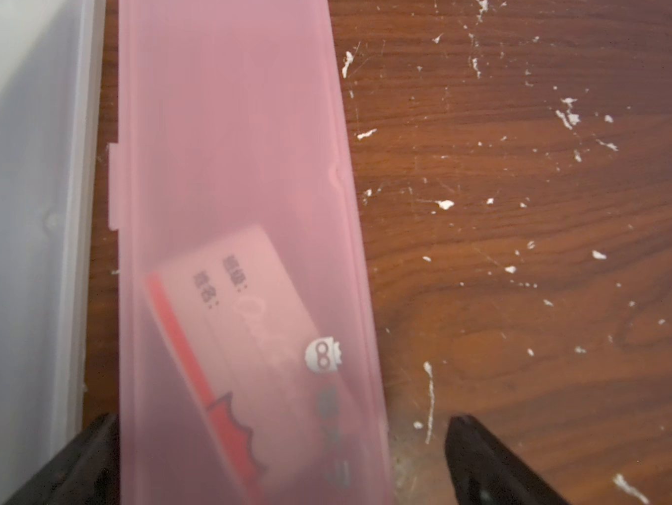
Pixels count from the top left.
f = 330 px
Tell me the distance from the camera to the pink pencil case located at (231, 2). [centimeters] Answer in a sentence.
The camera sees the pink pencil case at a depth of 12.6 centimeters.
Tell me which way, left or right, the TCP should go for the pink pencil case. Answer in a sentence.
The side of the gripper that the pink pencil case is on is the left.
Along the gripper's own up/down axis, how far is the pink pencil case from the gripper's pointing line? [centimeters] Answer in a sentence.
In the end effector frame, the vertical misalignment between the approach axis and the pink pencil case is 10.3 centimeters up.
